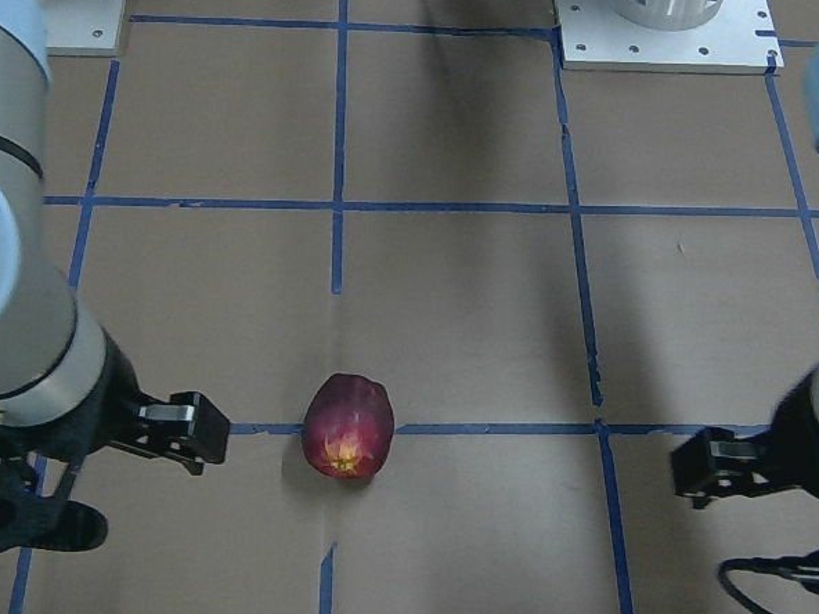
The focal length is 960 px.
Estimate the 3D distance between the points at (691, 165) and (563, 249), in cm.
18.3
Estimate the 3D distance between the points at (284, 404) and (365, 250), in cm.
17.8
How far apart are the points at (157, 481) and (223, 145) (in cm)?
35.8
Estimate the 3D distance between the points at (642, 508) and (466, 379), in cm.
18.9
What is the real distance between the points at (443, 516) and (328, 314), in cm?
21.7
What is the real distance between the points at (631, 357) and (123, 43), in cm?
63.7
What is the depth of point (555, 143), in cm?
102.8
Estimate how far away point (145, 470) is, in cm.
82.8
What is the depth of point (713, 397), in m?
0.884
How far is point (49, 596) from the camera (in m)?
0.770
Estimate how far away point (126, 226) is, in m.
0.946
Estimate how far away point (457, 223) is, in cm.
96.6
